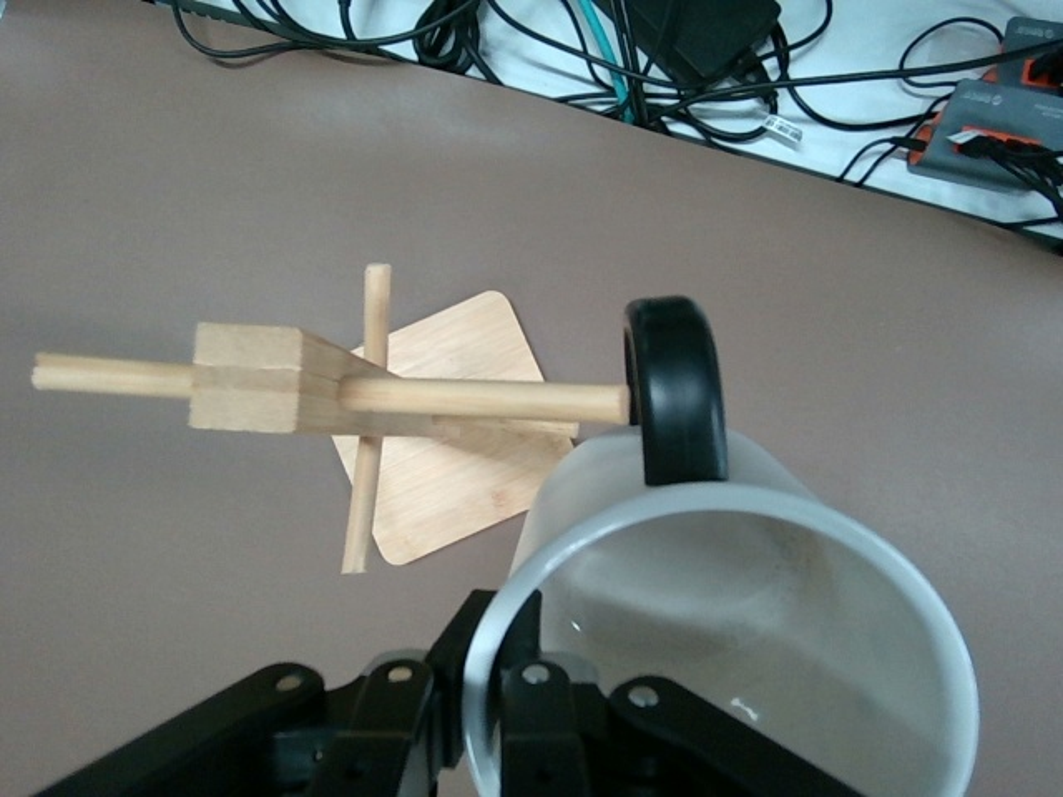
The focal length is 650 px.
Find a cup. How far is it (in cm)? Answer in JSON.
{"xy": [749, 648], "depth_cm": 19.4}
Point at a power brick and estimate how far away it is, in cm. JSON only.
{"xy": [698, 35], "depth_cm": 48.5}
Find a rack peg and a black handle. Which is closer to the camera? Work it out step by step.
Rack peg: at (480, 400), depth ~ 16.3 cm
Black handle: at (678, 389), depth ~ 12.8 cm
Compare the depths: 12.8 < 16.3
Closer: black handle
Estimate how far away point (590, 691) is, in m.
0.12
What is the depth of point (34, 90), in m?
0.50
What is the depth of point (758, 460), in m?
0.15
